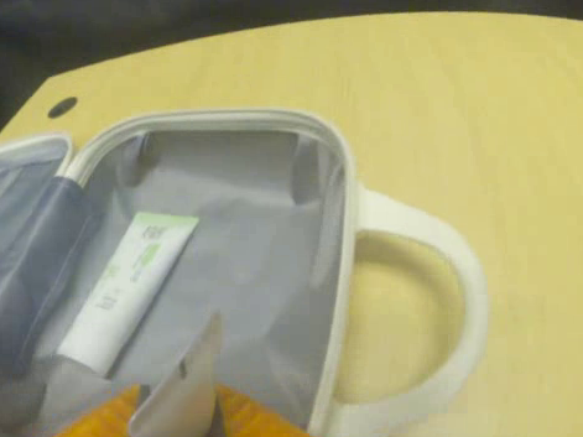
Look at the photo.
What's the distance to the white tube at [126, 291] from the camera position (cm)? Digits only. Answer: 26.1
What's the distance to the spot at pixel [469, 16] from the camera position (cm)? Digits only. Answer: 48.3
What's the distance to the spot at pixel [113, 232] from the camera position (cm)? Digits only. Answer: 30.3
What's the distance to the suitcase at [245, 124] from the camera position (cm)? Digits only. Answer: 28.5
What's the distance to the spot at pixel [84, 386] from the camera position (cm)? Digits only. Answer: 21.9
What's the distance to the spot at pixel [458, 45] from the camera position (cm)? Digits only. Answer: 43.8
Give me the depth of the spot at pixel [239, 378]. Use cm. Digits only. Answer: 22.1
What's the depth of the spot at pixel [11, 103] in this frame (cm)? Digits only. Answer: 77.6
